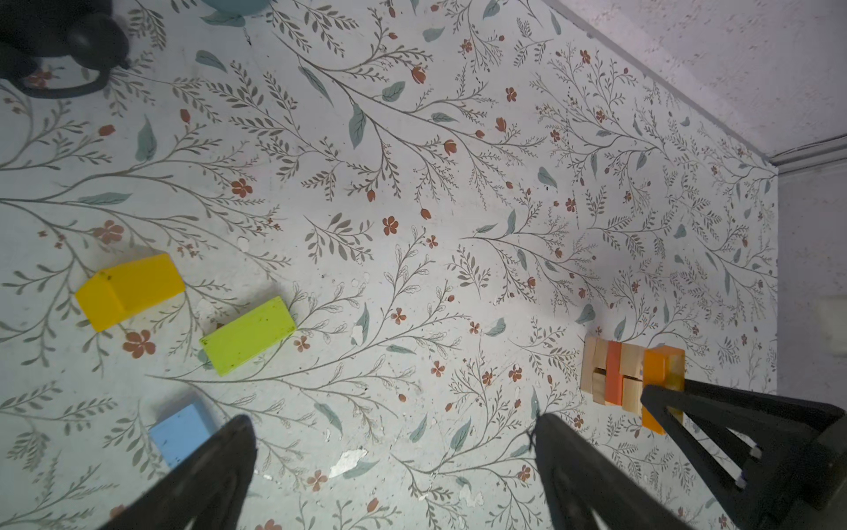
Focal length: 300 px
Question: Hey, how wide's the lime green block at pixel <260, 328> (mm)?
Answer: Looks like 29 mm.

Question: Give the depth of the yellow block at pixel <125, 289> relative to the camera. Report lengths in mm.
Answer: It's about 189 mm away.

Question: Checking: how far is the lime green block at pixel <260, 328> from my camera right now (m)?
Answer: Maybe 0.224 m.

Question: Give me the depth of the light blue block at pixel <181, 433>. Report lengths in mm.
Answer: Close to 203 mm.

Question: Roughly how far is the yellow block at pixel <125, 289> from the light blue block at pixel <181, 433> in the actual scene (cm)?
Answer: About 9.7 cm, straight-line.

